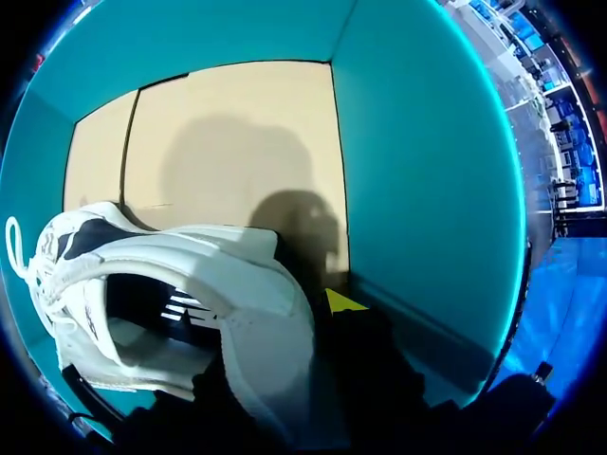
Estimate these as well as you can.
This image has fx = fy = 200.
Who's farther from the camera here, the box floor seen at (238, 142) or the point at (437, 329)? box floor seen at (238, 142)
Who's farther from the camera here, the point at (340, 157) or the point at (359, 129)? point at (340, 157)
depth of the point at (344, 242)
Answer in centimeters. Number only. 16.3
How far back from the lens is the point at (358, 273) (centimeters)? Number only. 14.6
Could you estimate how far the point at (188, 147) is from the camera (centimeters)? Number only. 14.2
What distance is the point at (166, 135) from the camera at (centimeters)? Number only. 13.8
